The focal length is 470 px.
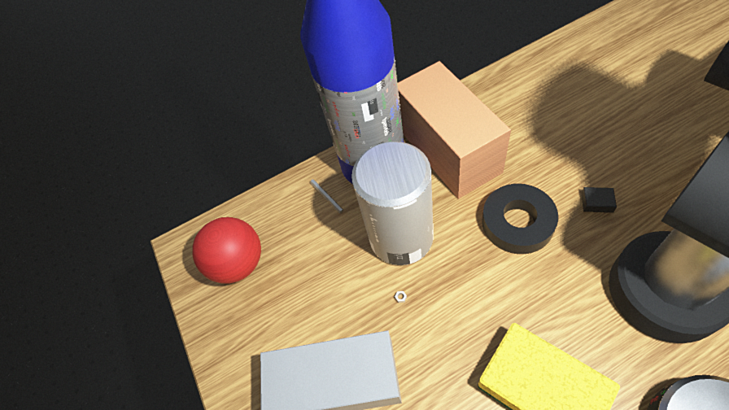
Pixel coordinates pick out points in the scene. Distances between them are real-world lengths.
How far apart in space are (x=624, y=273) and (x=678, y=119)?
0.744ft

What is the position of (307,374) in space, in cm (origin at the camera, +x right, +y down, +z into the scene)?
(-4.8, 14.3, 39.9)

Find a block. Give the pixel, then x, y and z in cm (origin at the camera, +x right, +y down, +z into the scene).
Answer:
(331, 375), at (-2.8, 14.3, 39.6)

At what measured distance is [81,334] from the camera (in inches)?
46.23

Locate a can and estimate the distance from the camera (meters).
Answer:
[395, 201], 0.374 meters

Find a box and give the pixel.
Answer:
(452,128)

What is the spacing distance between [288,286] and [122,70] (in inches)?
61.44

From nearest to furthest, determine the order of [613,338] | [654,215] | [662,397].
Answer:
[662,397] → [613,338] → [654,215]

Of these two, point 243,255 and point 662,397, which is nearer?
point 662,397

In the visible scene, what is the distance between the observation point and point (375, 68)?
1.281 ft

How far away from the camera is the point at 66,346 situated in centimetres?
116.3

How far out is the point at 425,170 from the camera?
384mm

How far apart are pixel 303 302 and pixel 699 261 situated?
0.331 meters

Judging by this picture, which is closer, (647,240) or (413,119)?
(647,240)

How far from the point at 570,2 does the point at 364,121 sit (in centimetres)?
143.3

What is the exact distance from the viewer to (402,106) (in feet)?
1.695

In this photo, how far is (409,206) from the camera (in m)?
0.380

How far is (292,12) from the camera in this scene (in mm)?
1735

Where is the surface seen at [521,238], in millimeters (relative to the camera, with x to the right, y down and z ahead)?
(150, 32, 452)

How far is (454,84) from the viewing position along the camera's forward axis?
494 mm
